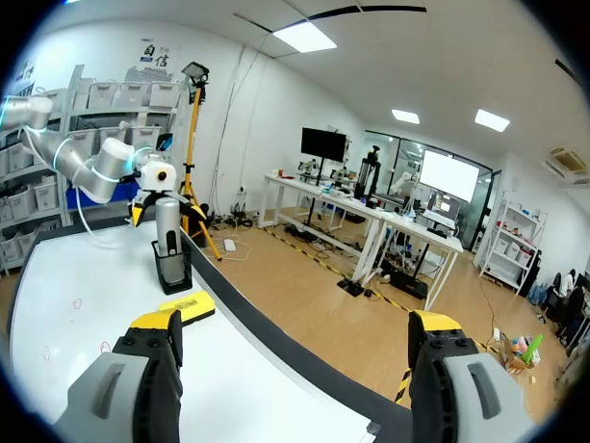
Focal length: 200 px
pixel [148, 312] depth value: 0.3 m.
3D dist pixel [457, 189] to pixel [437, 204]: 0.3 m.
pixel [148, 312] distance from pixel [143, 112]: 1.7 m.
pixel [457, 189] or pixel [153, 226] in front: Pixel [153, 226].
